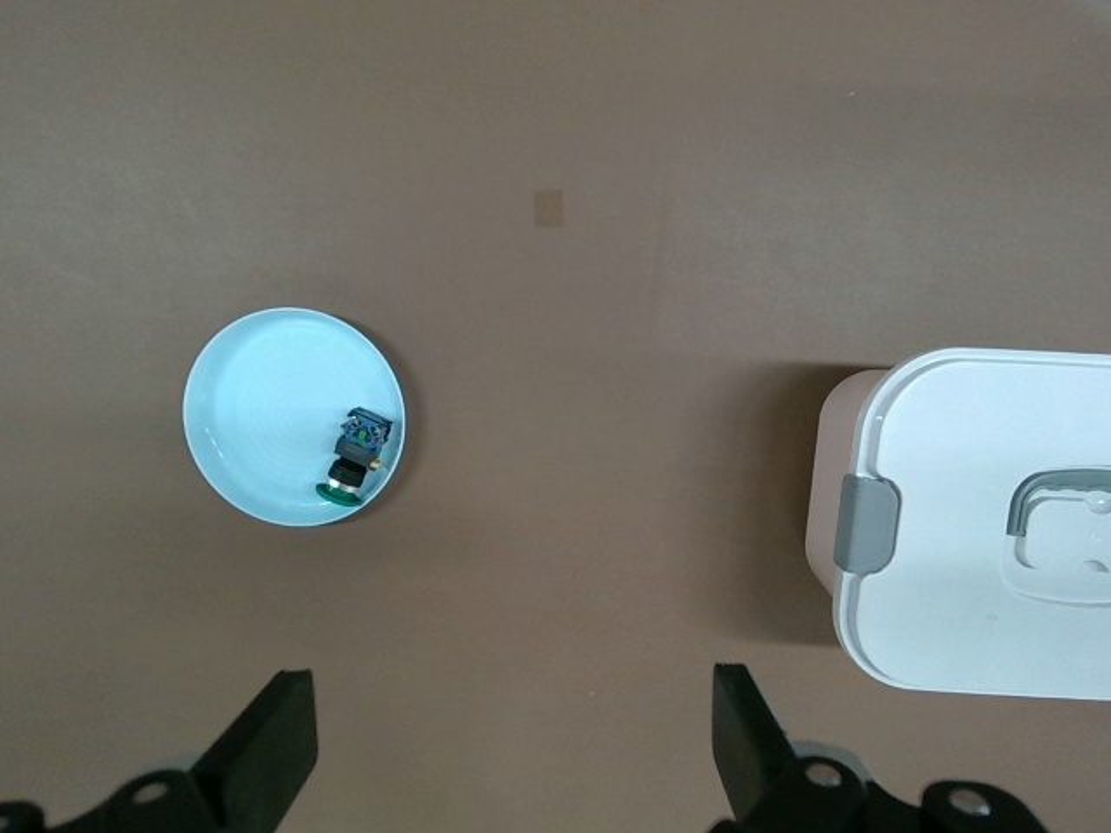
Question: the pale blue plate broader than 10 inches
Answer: no

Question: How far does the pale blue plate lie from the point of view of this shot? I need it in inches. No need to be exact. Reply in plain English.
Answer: It's roughly 23 inches from the lens.

